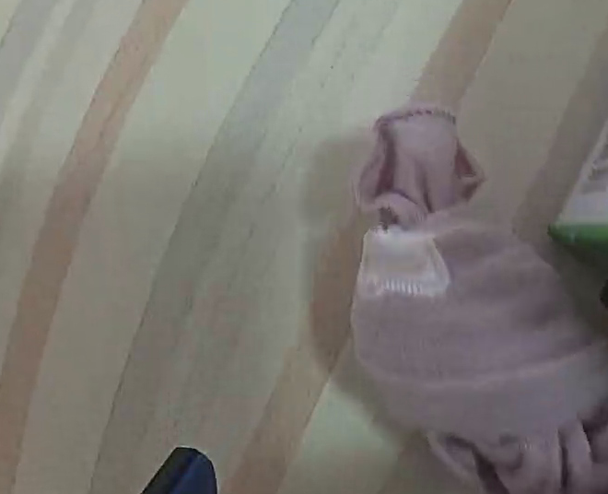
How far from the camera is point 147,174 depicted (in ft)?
0.470

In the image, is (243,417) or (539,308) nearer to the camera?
(539,308)

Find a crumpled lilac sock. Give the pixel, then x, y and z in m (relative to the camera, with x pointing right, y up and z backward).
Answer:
(480, 341), at (0.033, -0.018, -0.101)

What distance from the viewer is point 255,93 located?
13.9 cm

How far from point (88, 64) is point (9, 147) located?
0.033m

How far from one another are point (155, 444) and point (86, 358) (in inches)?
1.19

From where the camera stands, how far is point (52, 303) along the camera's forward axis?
0.486ft

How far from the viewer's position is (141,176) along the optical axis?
14.4 cm

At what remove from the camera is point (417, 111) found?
11.0 cm

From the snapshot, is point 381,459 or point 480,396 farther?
point 381,459

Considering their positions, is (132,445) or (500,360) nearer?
(500,360)

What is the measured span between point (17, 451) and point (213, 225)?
95 mm

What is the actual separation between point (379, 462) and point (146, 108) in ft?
0.363

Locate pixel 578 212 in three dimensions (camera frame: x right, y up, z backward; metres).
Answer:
(0.063, 0.009, -0.120)

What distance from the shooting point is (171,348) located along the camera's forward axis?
0.474 feet

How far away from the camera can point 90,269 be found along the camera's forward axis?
5.76 inches

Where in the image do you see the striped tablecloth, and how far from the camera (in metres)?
(65,55), 0.145 metres

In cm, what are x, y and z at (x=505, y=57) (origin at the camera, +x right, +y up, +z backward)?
(4.9, 4.9, -13.2)

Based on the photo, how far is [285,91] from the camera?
0.138 metres
